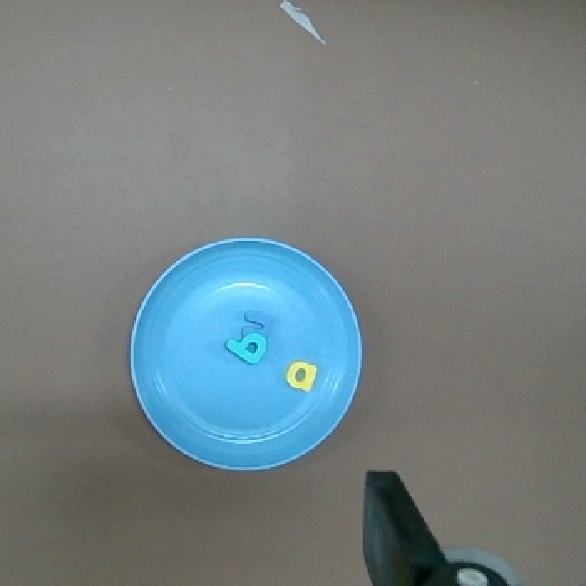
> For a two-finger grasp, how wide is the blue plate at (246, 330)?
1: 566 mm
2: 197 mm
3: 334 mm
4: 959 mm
2
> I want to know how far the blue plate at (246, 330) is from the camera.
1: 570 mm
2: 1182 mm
1
